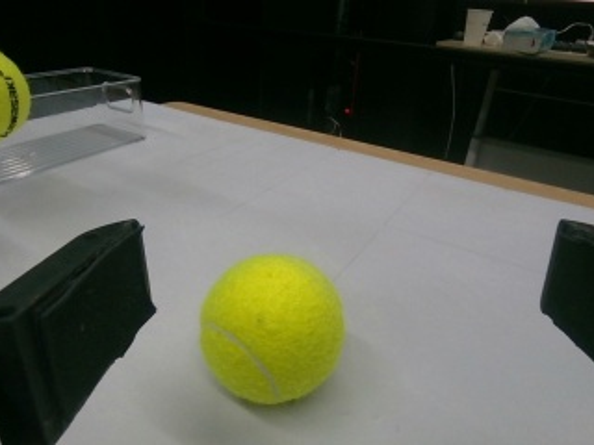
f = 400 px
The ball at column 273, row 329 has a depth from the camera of six inches.
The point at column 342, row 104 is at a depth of seventy-four inches.
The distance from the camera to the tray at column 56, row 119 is sixteen inches.
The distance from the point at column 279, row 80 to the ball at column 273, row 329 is fifty-six inches.
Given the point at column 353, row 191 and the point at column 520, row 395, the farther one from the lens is the point at column 353, row 191.
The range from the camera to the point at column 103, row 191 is fifteen inches.
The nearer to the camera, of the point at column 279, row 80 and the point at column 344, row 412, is the point at column 344, row 412.
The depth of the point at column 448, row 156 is sixty-four inches.
